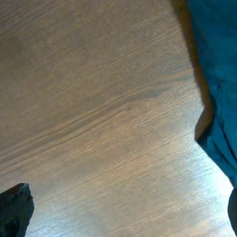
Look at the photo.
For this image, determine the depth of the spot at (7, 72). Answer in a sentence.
It's 0.320 m away.
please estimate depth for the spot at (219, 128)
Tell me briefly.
0.295 m from the camera.
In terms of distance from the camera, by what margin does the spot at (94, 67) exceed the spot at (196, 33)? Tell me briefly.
By about 0.045 m.
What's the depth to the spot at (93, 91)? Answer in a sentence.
The depth is 0.316 m.
